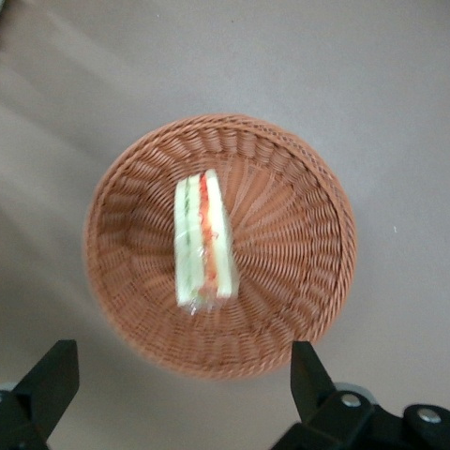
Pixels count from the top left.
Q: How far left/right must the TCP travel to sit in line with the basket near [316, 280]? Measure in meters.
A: right: 0.130
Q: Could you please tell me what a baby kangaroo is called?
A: A baby kangaroo is called a joey.
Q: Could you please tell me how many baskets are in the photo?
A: There is one basket in the photo.
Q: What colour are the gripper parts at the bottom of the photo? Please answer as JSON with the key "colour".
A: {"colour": "black"}
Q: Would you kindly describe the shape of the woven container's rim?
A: Round, like a circle
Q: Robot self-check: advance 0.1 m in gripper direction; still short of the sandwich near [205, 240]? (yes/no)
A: Yes
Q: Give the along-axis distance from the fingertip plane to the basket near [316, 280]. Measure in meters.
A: 0.248
